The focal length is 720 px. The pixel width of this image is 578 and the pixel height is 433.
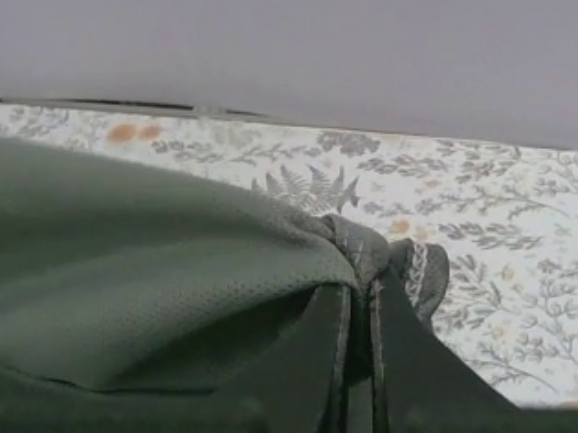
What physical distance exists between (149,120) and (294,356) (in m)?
0.914

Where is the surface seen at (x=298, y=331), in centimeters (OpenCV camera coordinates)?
(0.2, 1.6, 10.5)

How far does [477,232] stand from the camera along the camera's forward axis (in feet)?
2.399

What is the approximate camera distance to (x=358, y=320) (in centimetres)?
11.6

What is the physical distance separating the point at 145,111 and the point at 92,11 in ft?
0.471

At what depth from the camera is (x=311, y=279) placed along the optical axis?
13.7 centimetres

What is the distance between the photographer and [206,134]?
0.932 m

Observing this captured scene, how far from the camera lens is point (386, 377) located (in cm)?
8.7

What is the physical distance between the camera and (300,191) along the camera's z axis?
2.711 ft

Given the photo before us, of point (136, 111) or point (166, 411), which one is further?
point (136, 111)

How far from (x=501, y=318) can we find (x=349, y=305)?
57.5cm

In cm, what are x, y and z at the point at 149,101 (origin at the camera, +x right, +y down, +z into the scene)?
(-19.1, -16.0, 102.2)

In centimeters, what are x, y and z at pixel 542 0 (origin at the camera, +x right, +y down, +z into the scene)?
(25.4, -21.7, 69.2)

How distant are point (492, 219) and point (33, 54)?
670mm

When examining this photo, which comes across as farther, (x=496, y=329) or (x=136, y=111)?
(x=136, y=111)

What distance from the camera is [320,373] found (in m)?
0.089

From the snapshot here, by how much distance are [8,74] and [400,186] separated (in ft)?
2.023

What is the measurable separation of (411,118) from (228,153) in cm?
22.9

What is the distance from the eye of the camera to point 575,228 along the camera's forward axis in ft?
2.321

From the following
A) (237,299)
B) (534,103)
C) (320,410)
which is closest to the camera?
(320,410)

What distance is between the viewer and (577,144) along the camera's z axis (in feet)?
2.611

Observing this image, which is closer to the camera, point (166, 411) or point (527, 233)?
point (166, 411)

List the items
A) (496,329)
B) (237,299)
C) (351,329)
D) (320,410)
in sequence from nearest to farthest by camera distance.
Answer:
(320,410) < (351,329) < (237,299) < (496,329)
